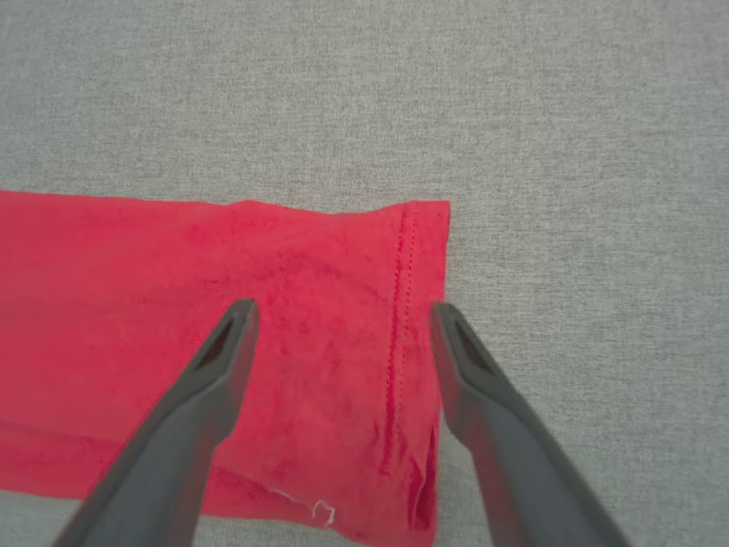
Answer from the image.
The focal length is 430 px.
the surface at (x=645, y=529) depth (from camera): 162 millimetres
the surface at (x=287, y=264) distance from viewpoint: 172 millimetres
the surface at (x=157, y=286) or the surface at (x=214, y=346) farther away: the surface at (x=157, y=286)
